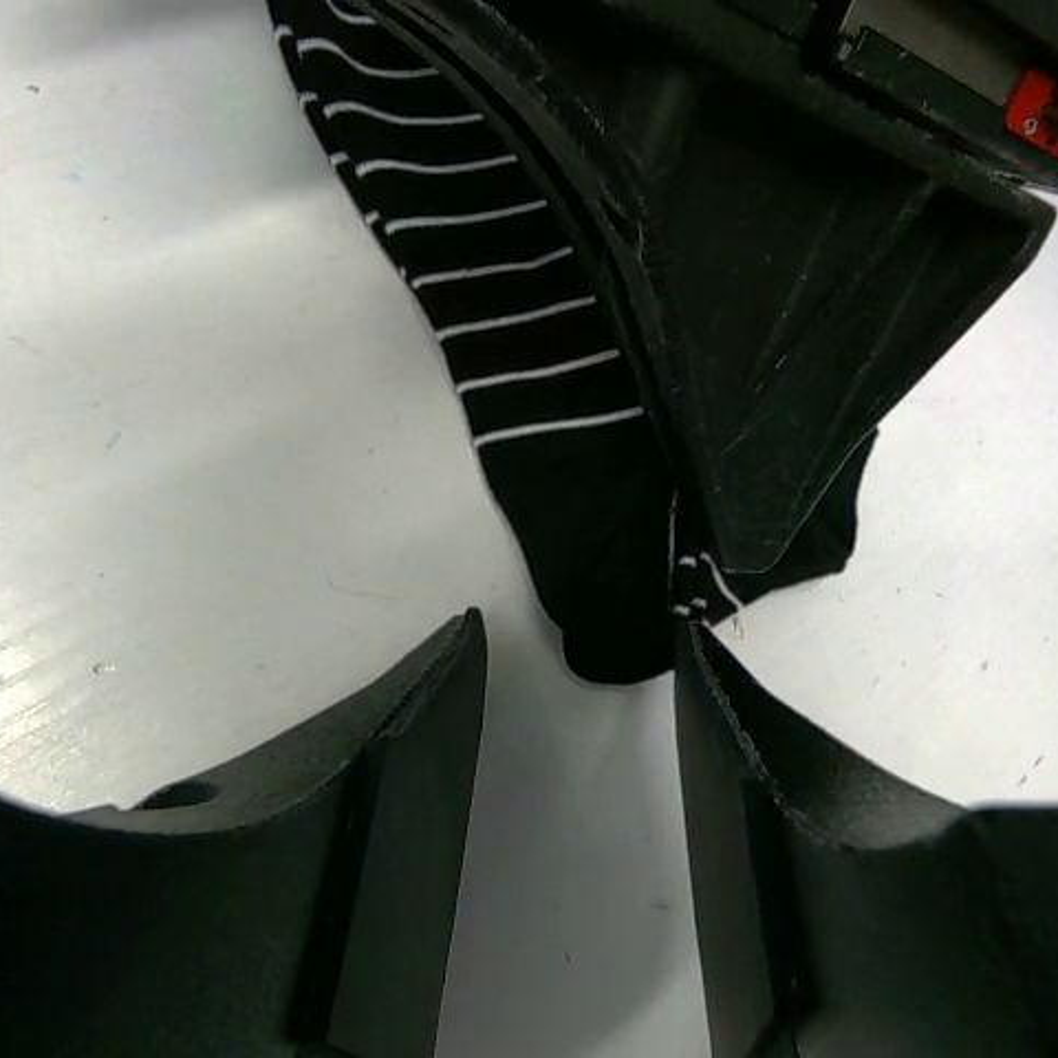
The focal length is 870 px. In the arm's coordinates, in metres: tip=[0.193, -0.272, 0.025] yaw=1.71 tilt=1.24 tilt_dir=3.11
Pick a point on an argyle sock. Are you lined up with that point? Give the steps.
Argyle sock: pixel (574, 461)
Spot straight below the gripper: (544, 651)
Offset right in the image ≈ 0.003 m
Offset up in the image ≈ 0.037 m
Image right, in the arm's axes = (cos(yaw), sin(yaw)) = (cos(1.71), sin(1.71)) = (-0.139, 0.990)
Image up, in the arm's axes = (-sin(yaw), cos(yaw)) = (-0.990, -0.139)
Move = offset right * image right + offset up * image up = 0.003 * (-0.139, 0.990) + 0.037 * (-0.990, -0.139) = (-0.037, -0.002) m
Target = tip + move = (0.193, -0.272) + (-0.037, -0.002) = (0.156, -0.274) m
Length of the move = sqrt((-0.037)^2 + (-0.002)^2) = 0.037 m
Lined up (within 0.02 m)? 0.037 >= 0.02, so no
